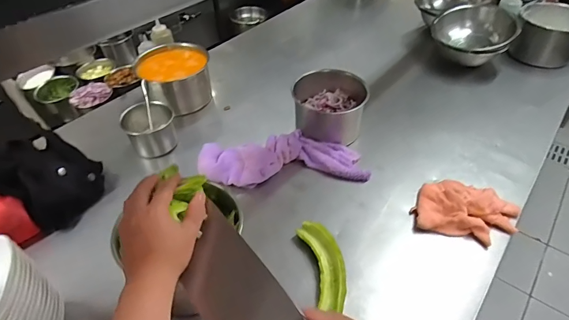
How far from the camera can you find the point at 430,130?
2.779 feet

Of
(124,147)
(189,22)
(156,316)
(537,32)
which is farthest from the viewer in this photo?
(189,22)

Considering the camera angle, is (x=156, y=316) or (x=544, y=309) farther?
(x=544, y=309)

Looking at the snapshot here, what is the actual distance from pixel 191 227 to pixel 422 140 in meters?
0.596

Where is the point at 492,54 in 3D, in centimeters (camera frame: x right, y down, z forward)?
(59.6, -30.3, 103.5)

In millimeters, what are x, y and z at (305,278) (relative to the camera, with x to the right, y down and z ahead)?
(36, 200, 612)

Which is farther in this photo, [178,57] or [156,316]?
[178,57]

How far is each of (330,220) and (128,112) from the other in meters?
0.519

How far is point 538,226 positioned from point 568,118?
2.711 feet

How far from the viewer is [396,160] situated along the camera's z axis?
814 mm

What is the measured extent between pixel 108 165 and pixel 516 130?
3.208 feet

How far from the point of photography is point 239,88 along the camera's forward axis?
1336mm

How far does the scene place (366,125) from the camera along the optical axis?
2.771 ft

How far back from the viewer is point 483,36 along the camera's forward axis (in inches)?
43.36

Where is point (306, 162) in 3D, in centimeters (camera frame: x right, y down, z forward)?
(4.9, 0.6, 81.7)

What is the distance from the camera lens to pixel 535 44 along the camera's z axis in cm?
110.4

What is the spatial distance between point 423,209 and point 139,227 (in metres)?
0.520

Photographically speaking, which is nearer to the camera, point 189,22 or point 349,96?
point 349,96

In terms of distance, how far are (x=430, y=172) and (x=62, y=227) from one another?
2.536 feet

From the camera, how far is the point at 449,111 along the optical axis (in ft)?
2.918

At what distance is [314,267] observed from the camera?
2.048ft

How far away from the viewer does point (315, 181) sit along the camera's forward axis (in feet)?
2.590

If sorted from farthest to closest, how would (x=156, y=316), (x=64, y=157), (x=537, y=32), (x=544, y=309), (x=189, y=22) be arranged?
(x=189, y=22)
(x=544, y=309)
(x=537, y=32)
(x=64, y=157)
(x=156, y=316)
